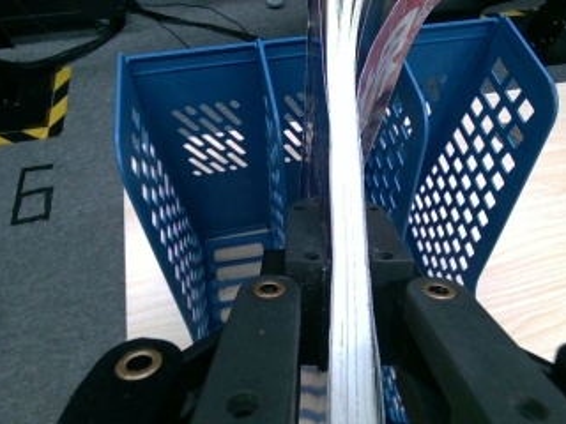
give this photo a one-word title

organizer

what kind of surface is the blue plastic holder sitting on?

a light wood-look tabletop

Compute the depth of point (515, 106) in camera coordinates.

roughly 25.2 cm

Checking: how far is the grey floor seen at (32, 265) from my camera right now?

roughly 109.0 cm

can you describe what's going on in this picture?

a black robotic gripper is holding something thin and mostly white, seen edge-on, above a blue plastic holder with several compartments and perforated sides. the holder sits on a light wood-look table. behind it there's a grey floor with black cables, some yellow and black striped tape and a dark number 6 marked on it.

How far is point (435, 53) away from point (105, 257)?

roughly 105.4 cm

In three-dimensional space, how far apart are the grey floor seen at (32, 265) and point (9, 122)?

roughly 53.7 cm

